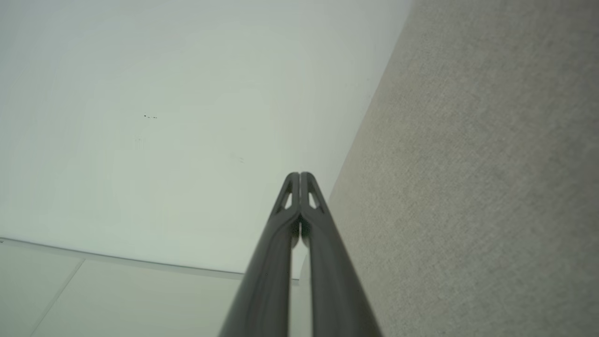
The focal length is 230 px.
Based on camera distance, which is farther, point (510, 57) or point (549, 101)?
point (510, 57)

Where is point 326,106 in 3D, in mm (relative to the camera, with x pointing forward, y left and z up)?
(586, -73, 154)

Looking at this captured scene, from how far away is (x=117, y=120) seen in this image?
24.24 inches

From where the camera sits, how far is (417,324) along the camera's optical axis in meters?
0.19

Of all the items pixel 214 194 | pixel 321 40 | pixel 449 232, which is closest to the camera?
pixel 449 232

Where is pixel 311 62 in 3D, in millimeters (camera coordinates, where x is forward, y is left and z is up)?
(525, -30, 241)

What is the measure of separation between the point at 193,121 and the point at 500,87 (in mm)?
633

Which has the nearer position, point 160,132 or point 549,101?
point 549,101

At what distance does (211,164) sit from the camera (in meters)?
0.70

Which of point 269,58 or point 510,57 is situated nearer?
point 510,57

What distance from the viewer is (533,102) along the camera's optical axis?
0.418ft

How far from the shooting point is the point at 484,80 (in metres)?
0.16

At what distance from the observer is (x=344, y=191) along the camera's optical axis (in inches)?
16.95

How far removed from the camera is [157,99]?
0.58m

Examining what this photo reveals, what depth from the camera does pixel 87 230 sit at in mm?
877

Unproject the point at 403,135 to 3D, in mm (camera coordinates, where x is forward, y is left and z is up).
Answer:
(258, -119, 36)

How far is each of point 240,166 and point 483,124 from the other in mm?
624

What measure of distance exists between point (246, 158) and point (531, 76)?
627mm

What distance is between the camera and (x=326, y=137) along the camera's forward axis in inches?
25.11

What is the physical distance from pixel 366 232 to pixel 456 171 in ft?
0.52

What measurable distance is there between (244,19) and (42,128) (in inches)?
26.83

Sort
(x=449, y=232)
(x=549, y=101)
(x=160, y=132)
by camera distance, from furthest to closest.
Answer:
(x=160, y=132)
(x=449, y=232)
(x=549, y=101)

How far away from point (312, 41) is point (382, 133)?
1.012ft
